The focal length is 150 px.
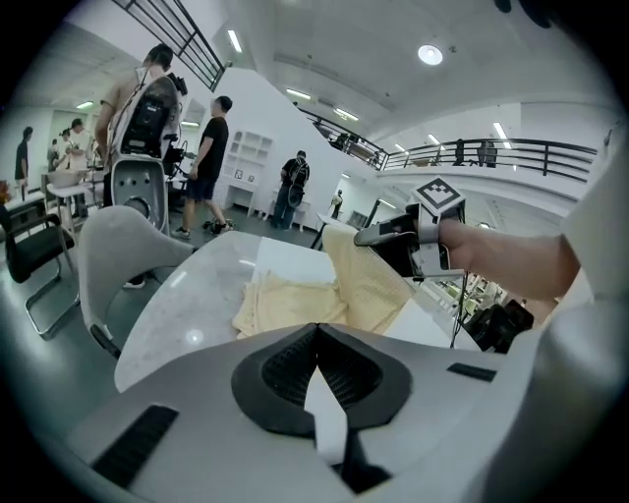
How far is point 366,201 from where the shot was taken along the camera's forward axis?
257.64 inches

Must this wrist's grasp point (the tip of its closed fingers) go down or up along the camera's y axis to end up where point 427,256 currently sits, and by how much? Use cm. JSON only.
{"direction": "up", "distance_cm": 4.3}

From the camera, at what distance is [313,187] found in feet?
12.38

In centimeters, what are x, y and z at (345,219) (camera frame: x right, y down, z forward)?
(136.0, -143.4, 682.9)

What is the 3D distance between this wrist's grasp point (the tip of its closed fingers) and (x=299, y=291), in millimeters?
278

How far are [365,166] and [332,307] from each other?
6226 millimetres

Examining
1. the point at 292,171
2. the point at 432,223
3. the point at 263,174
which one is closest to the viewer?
the point at 432,223

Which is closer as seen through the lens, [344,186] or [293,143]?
[293,143]

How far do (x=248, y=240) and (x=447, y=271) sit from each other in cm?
62.3

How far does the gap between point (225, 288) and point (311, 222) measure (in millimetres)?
3965

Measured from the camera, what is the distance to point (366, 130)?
671.1 centimetres

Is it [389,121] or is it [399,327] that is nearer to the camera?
[399,327]

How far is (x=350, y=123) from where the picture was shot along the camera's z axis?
6481mm

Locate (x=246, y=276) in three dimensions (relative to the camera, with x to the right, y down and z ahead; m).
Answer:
(-0.193, 0.073, 0.383)

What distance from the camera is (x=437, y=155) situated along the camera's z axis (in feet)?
9.52

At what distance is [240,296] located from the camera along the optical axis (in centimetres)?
31.3

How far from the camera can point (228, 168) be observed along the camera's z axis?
3103mm

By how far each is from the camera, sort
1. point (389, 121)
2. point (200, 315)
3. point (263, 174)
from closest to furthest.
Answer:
point (200, 315) < point (263, 174) < point (389, 121)

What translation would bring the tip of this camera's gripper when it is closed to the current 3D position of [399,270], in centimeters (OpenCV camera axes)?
(14.0, -1.7, 13.3)

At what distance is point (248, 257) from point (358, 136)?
6494 millimetres

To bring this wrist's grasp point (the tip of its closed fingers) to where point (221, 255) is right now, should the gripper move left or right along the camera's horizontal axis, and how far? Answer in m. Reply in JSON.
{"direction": "left", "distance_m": 0.302}

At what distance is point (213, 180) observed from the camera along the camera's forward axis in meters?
1.46

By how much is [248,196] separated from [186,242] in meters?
2.57

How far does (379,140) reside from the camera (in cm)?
618.6

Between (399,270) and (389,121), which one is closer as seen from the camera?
(399,270)

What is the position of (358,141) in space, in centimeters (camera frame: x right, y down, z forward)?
(166.7, -433.4, 506.5)

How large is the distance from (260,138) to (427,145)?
4.60 metres
